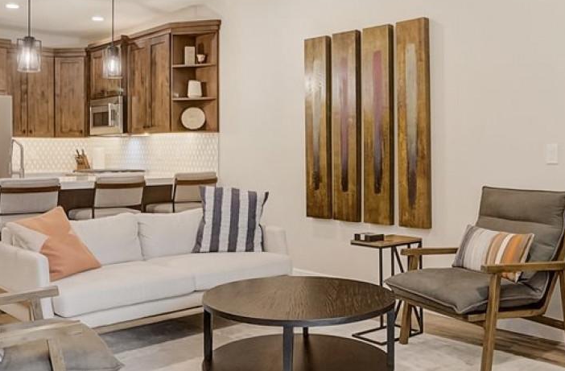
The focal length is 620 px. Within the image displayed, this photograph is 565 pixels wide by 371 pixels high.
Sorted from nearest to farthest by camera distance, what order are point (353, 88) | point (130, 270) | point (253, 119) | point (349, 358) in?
point (349, 358)
point (130, 270)
point (353, 88)
point (253, 119)

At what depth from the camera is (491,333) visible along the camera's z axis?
3307mm

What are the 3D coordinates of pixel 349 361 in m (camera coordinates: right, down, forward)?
(0.33, 0.86, 3.09)

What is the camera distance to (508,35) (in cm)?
412

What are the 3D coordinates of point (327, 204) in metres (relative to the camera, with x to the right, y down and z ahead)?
(0.38, 0.15, 5.36)

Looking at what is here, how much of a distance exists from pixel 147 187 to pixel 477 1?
10.9 ft

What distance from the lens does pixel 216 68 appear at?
6654mm

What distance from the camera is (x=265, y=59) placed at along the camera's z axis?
6.04 metres

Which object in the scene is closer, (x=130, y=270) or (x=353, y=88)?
(x=130, y=270)

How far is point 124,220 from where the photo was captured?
4.19 metres

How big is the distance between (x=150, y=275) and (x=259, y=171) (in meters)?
2.62

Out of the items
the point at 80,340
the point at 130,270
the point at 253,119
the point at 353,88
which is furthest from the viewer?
the point at 253,119

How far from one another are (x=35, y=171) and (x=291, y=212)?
4239mm

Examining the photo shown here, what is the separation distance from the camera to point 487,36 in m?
4.24

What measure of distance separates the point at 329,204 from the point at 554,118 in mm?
2014

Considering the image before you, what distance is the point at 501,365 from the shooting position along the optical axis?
3.50 meters

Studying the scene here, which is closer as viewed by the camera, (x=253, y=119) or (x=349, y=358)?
(x=349, y=358)

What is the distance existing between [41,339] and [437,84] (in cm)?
335

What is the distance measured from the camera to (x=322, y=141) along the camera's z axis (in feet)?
17.5

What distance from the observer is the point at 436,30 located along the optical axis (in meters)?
4.54

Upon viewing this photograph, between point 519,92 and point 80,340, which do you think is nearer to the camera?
point 80,340

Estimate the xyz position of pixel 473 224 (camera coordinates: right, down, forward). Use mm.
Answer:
(1274, 256, 4176)

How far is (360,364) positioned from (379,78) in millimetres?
2543
